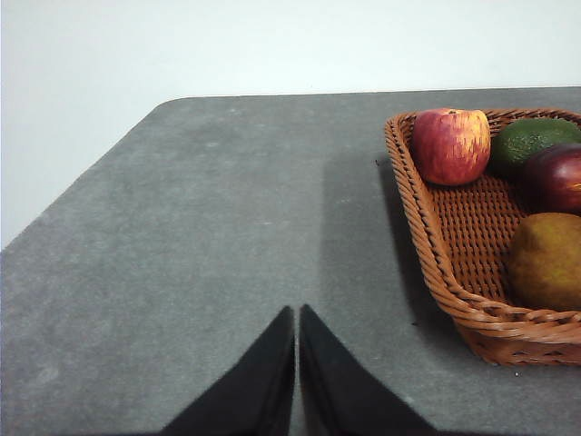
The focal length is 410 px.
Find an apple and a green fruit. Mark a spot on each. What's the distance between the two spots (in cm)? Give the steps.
Apple: at (450, 138), depth ≈ 35.9 cm
Green fruit: at (525, 136), depth ≈ 37.2 cm
Gap across the image ≈ 7.2 cm
Depth gap = 37.2 - 35.9 = 1.3 cm
Straight-line distance = √(gap across the image² + depth gap²) = √(7.2² + 1.3²) = 7.3 cm
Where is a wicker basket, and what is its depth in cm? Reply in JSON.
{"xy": [463, 226], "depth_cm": 34.2}
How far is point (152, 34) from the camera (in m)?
0.664
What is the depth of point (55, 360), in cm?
25.7
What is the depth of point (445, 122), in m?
0.363
